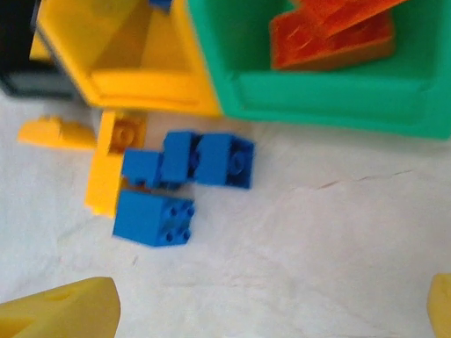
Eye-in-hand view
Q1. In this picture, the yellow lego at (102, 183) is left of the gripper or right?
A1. left

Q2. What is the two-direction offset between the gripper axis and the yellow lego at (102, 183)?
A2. 11.7 centimeters to the left; 4.6 centimeters down

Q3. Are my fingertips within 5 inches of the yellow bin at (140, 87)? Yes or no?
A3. no

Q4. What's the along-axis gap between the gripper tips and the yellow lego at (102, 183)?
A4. 14.1 centimeters

